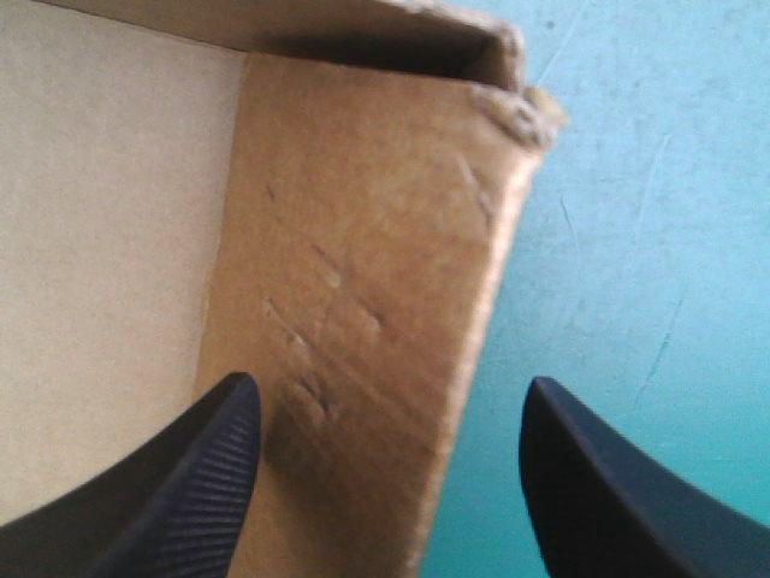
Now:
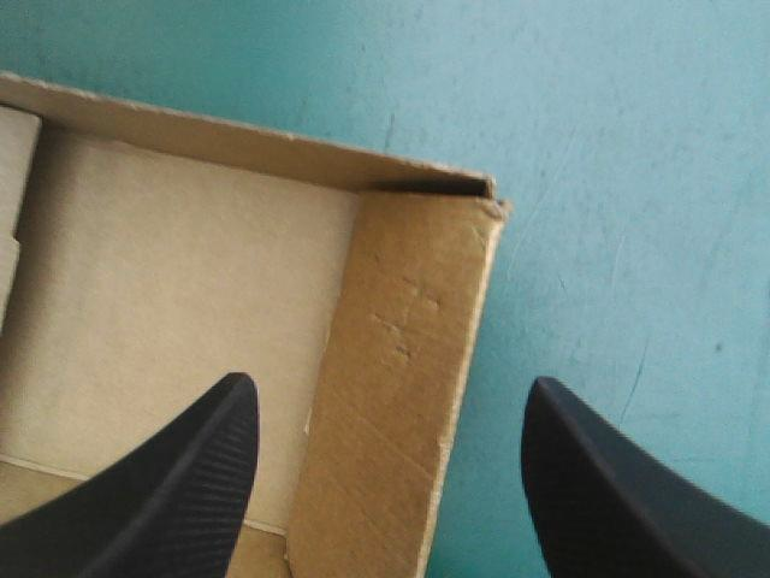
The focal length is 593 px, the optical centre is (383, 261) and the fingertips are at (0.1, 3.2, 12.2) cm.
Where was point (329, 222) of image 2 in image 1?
[184, 102]
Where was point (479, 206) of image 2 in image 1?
[481, 108]
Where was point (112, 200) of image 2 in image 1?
out of view
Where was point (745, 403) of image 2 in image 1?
out of view
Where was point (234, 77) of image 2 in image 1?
out of view
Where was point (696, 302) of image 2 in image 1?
[756, 243]
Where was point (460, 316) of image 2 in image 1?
[426, 369]
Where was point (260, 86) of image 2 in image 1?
out of view
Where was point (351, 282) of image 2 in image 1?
[234, 225]
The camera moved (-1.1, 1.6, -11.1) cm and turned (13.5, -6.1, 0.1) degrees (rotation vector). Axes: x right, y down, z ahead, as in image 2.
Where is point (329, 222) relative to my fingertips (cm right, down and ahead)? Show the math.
Match in image 1: (184, 102)
Lens distortion: small
With the camera's turn undone = (184, 102) rotated by (-13.5, 6.1, -0.1) degrees = (257, 248)
Shift in x = 257 - 329 = -72 px
Pixels from centre = 257 - 383 = -126 px
Depth = (focal length · move right - pixels from centre · move ahead) / shift = (593 · (-1.1) - (-126) · (-11.1)) / (-72) = (-652.3 - 1398.6) / (-72) = -2050.9 / (-72) = 28.5 cm
Right of the camera = (x - centre x) · depth / focal length = (329 - 383) · 28.5 / 593 = -2.6 cm
Down from the camera = (y - centre y) · depth / focal length = (222 - 261) · 28.5 / 593 = -1.9 cm
From the fingertips = (right, down, depth) - fingertips = (-2.6, -1.9, 28.5) - (0.1, 3.2, 12.2) = (-2.7, -5.1, 16.3) cm
Between the fingers? no
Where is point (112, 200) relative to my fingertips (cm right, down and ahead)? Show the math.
Match in image 1: out of view, so can't triangulate
Depth by eye ≈ 30.2 cm
Right of the camera = (x - centre x) · depth / focal length = (112 - 383) · 30.2 / 593 = -13.8 cm
Down from the camera = (y - centre y) · depth / focal length = (200 - 261) · 30.2 / 593 = -3.1 cm
From the fingertips = (right, down, depth) - fingertips = (-13.8, -3.1, 30.2) - (0.1, 3.2, 12.2) = (-13.9, -6.3, 18.0) cm
Between the fingers? no
